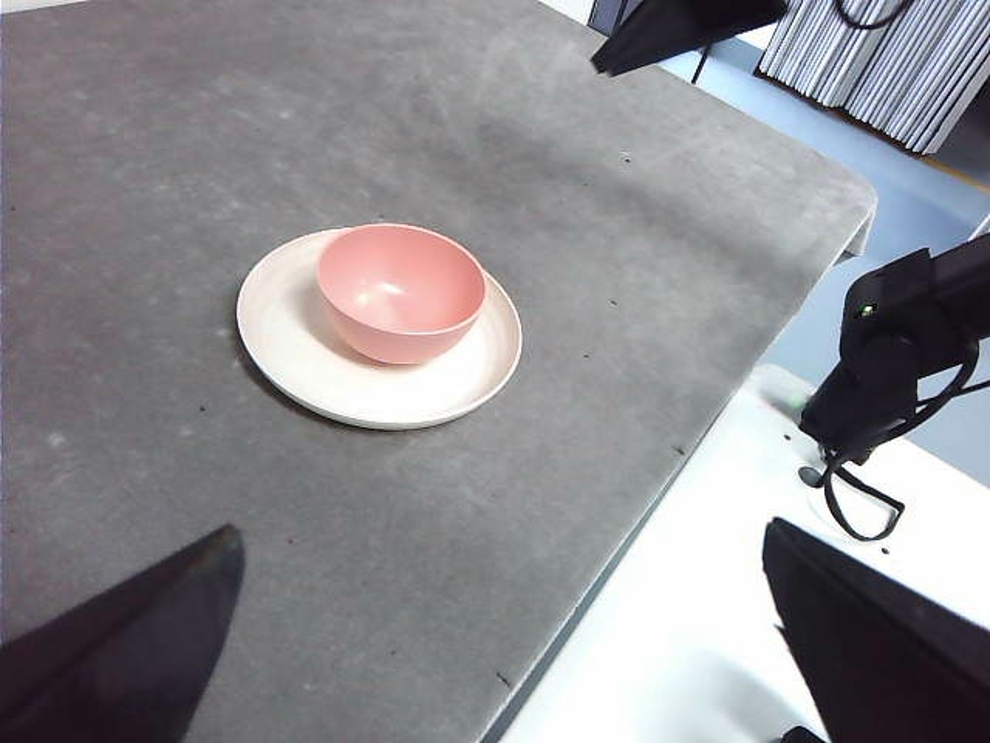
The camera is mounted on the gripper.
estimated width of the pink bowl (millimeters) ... 114
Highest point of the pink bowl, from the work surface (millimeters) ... 58
